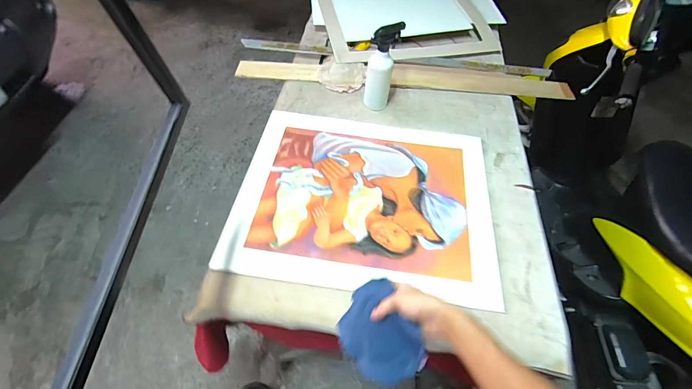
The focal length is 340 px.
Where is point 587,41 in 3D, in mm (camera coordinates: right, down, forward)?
(812, -516, 1159)

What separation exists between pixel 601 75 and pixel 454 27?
0.51 metres

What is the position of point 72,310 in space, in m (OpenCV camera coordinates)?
(-1.132, 0.478, 1.422)

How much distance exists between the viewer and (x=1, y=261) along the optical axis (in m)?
1.52

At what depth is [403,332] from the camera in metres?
0.49

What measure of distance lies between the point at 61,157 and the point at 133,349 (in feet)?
4.06

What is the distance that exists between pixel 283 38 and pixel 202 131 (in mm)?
1087

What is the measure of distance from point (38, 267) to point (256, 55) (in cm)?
178.1

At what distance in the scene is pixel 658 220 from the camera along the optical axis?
89.8cm

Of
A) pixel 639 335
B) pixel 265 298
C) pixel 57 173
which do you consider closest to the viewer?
pixel 265 298

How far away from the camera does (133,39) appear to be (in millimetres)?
392

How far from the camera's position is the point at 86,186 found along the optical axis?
1.75 meters

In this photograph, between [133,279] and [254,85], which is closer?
[133,279]

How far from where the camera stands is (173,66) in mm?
2443

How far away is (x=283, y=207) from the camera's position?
2.615ft

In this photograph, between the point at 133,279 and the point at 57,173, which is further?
the point at 57,173

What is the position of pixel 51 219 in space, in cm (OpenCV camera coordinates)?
(-141.0, 12.0, 164.8)

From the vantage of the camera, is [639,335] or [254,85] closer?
[639,335]

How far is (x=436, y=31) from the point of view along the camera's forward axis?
1.25 meters

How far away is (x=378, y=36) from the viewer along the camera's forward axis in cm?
84.3

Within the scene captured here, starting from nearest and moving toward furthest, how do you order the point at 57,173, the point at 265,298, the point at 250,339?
1. the point at 265,298
2. the point at 250,339
3. the point at 57,173

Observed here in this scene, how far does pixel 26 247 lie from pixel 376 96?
173.1cm

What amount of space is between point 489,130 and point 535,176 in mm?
762
